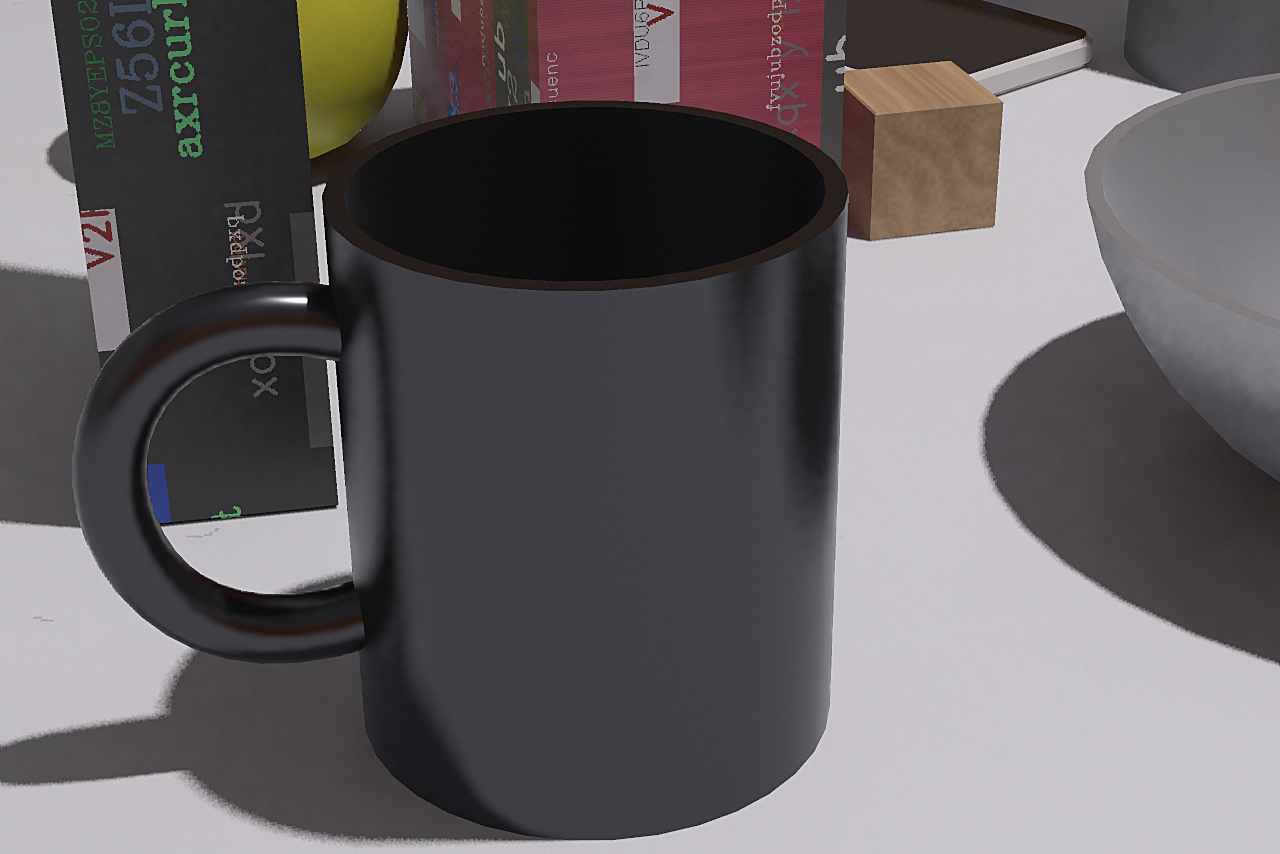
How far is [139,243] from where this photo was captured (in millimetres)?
357

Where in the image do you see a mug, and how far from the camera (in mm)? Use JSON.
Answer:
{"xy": [543, 460], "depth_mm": 276}

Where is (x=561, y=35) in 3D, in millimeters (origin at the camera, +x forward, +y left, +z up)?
(435, 16, 78)

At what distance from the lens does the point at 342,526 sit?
1.249ft

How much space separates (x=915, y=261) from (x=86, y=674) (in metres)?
0.217

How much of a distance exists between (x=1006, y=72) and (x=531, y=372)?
339 mm

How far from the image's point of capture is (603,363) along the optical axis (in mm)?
269

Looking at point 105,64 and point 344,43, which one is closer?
point 105,64

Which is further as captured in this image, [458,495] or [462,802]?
[462,802]

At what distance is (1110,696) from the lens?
332mm

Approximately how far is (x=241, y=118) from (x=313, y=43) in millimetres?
154

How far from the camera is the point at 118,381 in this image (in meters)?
0.287

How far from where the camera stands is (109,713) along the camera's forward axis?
1.086 feet

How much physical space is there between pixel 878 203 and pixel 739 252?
6.66 inches

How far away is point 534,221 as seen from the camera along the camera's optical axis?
332mm

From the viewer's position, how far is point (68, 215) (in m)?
0.512

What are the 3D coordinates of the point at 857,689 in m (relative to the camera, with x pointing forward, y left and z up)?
(0.335, -0.033, -0.040)

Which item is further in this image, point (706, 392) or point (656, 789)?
point (656, 789)
